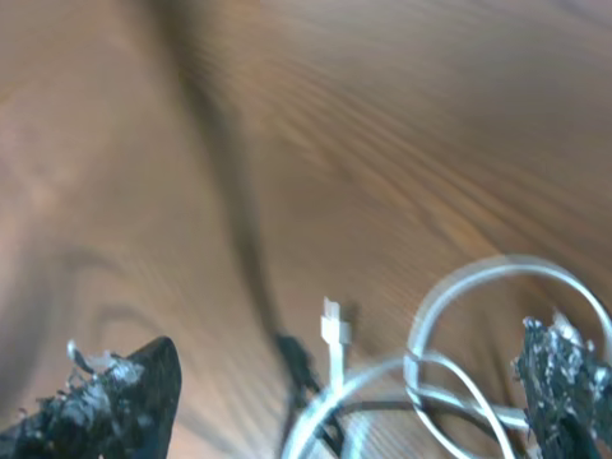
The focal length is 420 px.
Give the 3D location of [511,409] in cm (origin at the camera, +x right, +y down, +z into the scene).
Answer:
(10.6, 9.3, 20.5)

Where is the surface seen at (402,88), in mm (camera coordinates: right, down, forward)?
(85, -123, 355)

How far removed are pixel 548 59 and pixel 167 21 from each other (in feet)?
1.762

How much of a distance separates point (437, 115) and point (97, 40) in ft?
2.032

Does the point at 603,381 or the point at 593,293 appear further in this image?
the point at 593,293

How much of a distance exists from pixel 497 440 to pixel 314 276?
150mm

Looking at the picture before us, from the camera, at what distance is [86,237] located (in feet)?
1.419

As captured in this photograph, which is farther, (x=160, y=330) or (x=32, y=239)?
(x=32, y=239)

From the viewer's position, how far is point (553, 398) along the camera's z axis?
74 millimetres

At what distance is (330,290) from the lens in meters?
0.284

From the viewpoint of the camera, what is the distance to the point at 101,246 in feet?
1.360

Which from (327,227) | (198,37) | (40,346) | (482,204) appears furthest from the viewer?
(198,37)

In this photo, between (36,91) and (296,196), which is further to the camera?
(36,91)

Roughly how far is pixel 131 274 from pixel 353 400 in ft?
0.765

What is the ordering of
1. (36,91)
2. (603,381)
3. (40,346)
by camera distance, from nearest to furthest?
1. (603,381)
2. (40,346)
3. (36,91)

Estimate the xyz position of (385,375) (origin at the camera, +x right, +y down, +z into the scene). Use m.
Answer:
(0.047, 0.086, 0.240)

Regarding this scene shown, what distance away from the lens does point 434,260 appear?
263 mm

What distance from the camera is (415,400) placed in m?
0.227

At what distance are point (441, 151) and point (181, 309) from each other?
23.4 centimetres

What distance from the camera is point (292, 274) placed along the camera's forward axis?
0.304 meters

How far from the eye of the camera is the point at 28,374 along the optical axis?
14.40 inches

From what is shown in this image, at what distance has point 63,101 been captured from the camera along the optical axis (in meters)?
0.628

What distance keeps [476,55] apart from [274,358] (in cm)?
29.2
